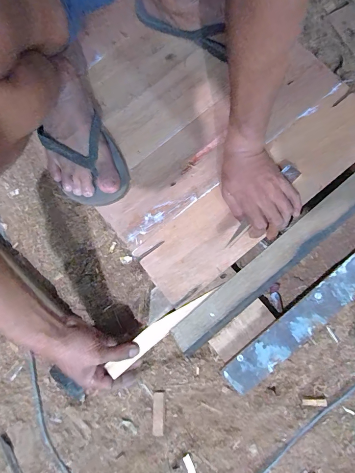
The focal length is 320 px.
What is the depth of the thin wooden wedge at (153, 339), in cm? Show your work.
Opposite edges: (112, 378), (215, 288)
Actual span: about 21.3 cm
Apparent span = sqrt((215 - 112)^2 + (378 - 288)^2) = 137 px
Depth = focal length * actual span / apparent span = 320 * 21.3 / 137 = 49.8 cm
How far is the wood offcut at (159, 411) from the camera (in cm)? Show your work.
Opposite edges: (158, 391), (158, 437)
Actual span: about 7.4 cm
Apparent span = 437 - 391 = 46 px
Depth = focal length * actual span / apparent span = 320 * 7.4 / 46 = 51.5 cm
